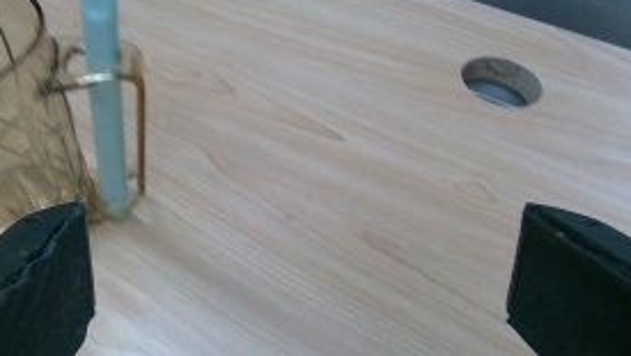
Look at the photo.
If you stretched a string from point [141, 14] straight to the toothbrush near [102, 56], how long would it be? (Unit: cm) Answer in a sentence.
Point [141, 14] and the toothbrush near [102, 56] are 19.3cm apart.

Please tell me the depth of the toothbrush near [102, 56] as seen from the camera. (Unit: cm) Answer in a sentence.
The distance from the camera to the toothbrush near [102, 56] is 16.7cm.

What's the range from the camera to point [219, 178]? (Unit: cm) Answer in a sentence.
The distance between the lens and point [219, 178] is 25.3cm.

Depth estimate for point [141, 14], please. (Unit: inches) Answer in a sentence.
Point [141, 14] appears at a camera distance of 13.4in.

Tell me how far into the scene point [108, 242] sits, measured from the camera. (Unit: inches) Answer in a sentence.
Along the camera's viewing axis, point [108, 242] is 8.7in out.

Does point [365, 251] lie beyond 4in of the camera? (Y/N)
Y.

